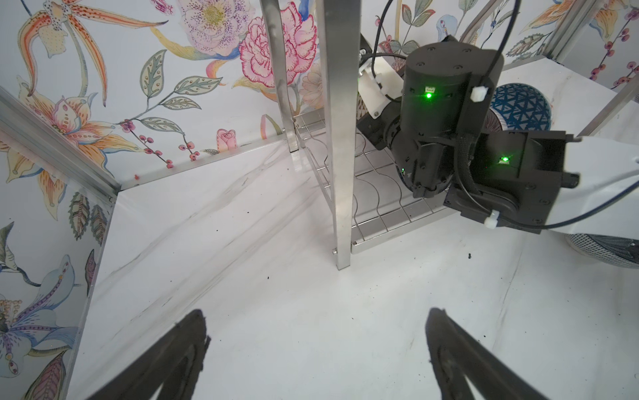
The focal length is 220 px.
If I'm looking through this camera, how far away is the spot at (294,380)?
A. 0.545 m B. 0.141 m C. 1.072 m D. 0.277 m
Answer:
D.
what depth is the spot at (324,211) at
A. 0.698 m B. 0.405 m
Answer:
B.
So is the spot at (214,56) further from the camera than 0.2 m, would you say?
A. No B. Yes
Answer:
B.
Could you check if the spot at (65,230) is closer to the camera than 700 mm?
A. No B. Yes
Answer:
B.
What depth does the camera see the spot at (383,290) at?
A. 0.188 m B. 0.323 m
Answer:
B.
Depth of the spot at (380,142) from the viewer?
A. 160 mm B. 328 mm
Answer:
B.
